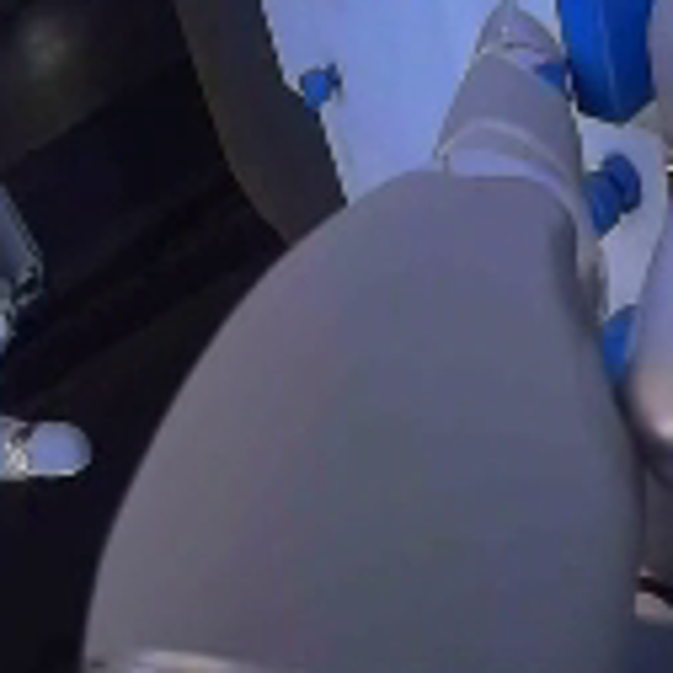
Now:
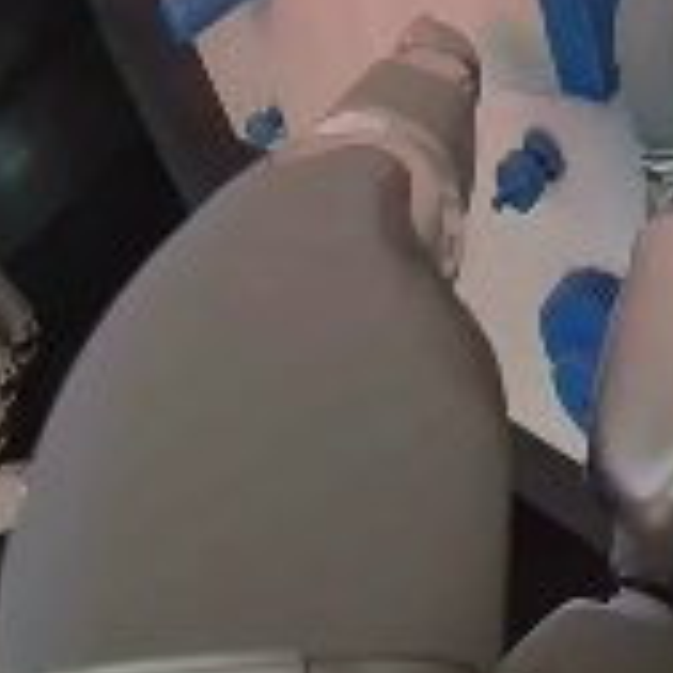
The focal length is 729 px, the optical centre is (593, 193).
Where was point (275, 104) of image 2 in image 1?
[333, 64]
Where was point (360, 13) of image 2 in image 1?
out of view
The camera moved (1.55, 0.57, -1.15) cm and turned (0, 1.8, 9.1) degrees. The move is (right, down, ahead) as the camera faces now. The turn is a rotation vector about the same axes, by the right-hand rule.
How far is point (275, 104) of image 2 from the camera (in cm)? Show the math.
In image 1: (333, 64)
Lens distortion: too large to triangulate
Depth ≈ 28.4 cm
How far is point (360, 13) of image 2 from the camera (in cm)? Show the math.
In image 1: out of view, so can't triangulate
Depth ≈ 22.8 cm
